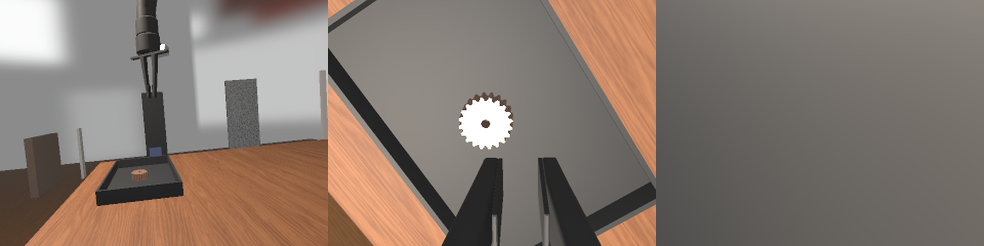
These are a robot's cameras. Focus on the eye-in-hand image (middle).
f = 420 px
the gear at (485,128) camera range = 0.33m
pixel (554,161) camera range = 0.13m
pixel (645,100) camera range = 0.33m
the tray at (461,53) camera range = 0.33m
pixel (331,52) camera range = 0.33m
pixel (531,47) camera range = 0.32m
